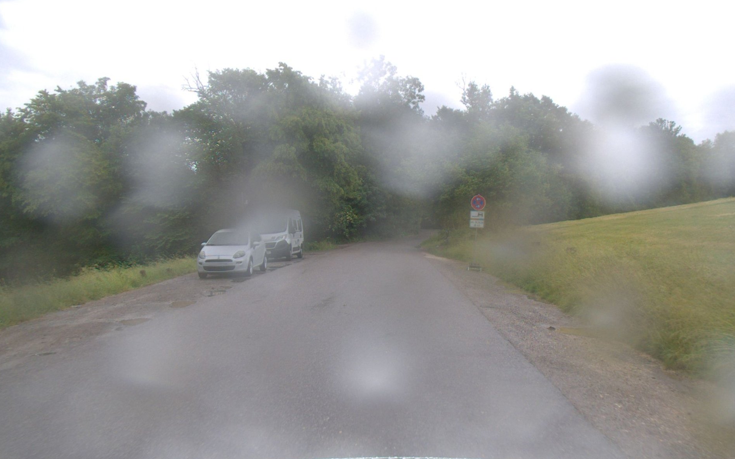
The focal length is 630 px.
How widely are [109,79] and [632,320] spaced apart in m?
57.2

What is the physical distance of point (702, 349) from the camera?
7.00m

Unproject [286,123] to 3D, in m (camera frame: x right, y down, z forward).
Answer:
(-5.95, -7.46, 46.39)

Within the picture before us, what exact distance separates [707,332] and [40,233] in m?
51.5

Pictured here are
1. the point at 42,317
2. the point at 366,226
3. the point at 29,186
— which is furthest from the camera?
the point at 366,226

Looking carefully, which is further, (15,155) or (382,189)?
(382,189)

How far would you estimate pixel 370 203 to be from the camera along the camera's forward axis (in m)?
65.3

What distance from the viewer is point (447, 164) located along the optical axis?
124 feet

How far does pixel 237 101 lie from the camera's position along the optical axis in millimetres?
51202

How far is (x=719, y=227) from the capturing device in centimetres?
2224

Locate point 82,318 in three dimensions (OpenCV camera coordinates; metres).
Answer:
(-4.88, 1.46, 10.84)

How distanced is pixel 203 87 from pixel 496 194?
24861 millimetres

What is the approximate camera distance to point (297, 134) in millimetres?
45913

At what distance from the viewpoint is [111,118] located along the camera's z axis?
2141 inches

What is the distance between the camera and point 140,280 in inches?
725

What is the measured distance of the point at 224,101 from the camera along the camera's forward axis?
47.9 m

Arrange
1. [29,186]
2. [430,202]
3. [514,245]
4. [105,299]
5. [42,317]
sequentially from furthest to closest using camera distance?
1. [29,186]
2. [430,202]
3. [514,245]
4. [105,299]
5. [42,317]

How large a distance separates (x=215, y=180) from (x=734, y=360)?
44.9m

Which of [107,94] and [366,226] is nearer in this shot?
[107,94]

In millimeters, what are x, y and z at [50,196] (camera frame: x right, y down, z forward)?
(-23311, -2325, 46367)

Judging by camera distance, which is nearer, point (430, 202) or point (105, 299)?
point (105, 299)

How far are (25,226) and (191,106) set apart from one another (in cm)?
1638

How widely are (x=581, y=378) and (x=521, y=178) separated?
3183 cm
